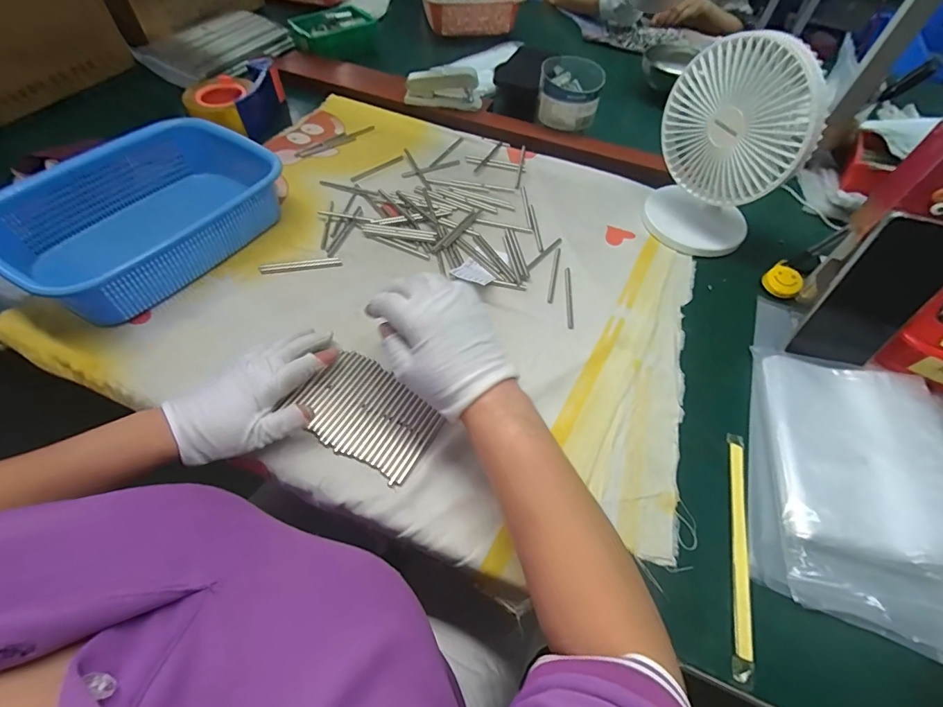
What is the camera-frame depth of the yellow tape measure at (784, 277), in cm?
53.5
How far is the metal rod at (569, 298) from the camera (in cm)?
51.9
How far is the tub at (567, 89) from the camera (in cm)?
70.4
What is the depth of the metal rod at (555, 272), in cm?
54.2
